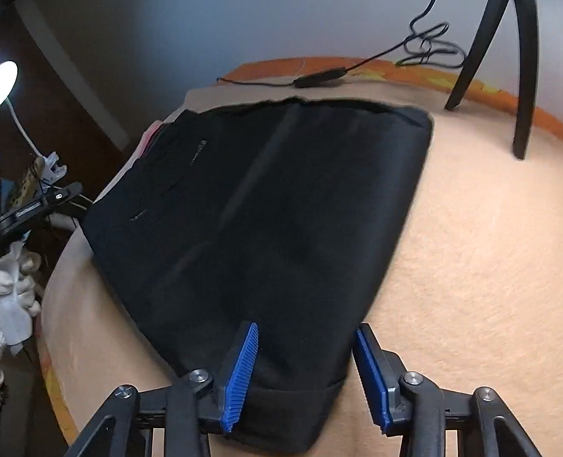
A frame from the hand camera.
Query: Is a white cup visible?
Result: No.
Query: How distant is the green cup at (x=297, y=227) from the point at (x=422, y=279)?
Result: Green cup not found.
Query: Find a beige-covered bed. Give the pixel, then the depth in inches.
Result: (x=511, y=283), 4.4 inches
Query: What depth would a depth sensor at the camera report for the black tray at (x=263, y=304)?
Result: No black tray in view.
